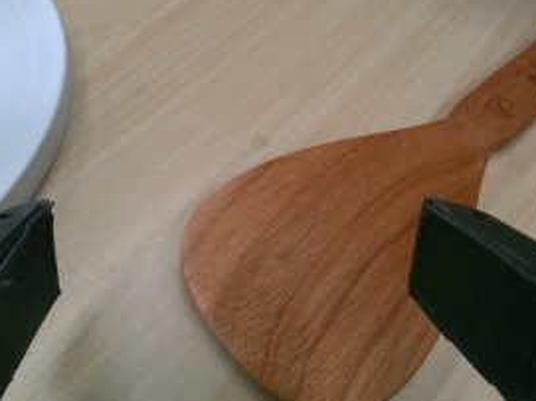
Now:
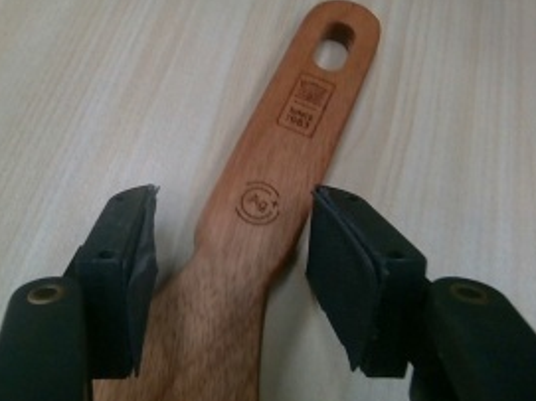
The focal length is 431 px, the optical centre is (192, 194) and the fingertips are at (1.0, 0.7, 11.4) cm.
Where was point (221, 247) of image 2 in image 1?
[467, 119]
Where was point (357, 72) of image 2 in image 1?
out of view
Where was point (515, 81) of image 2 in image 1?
out of view
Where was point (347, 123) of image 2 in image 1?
out of view
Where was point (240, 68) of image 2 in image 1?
[489, 49]
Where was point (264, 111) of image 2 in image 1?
[510, 67]
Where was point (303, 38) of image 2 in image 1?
out of view
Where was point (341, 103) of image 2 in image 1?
out of view
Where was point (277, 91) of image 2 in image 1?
[521, 61]
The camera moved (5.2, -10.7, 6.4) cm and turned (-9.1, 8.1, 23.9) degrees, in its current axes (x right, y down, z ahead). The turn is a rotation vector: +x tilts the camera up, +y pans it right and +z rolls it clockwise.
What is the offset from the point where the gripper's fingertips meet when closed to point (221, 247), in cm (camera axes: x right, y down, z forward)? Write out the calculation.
In image 1: (467, 119)
Lens distortion: small
With the camera's turn undone = (467, 119) rotated by (9.1, -8.1, -23.9) degrees = (337, -38)
Disparity in y = -38 - 247 = -285 px
Pixels from centre = -38 - 194 = -232 px
Depth = (focal length · move down - pixels from centre · move ahead) / disparity = (431 · (-10.7) - (-232) · 6.4) / (-285) = (-4611.7 - (-1484.8)) / (-285) = -3126.9 / (-285) = 11.0 cm
Right of the camera = (x - centre x) · depth / focal length = (221 - 192) · 11.0 / 431 = 0.7 cm
Down from the camera = (y - centre y) · depth / focal length = (247 - 194) · 11.0 / 431 = 1.4 cm
From the fingertips = (right, down, depth) - fingertips = (0.7, 1.4, 11.0) - (1.0, 0.7, 11.4) = (-0.3, 0.7, -0.4) cm
Between the fingers? yes
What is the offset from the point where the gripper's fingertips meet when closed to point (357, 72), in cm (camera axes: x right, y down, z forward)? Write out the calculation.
In image 1: out of view, so can't triangulate
Depth by eye ≈ 12.6 cm
Right of the camera = (x - centre x) · depth / focal length = (357 - 192) · 12.6 / 431 = 4.8 cm
Down from the camera = (y - centre y) · depth / focal length = (72 - 194) · 12.6 / 431 = -3.6 cm
From the fingertips = (right, down, depth) - fingertips = (4.8, -3.6, 12.6) - (1.0, 0.7, 11.4) = (3.8, -4.3, 1.2) cm
Between the fingers? no
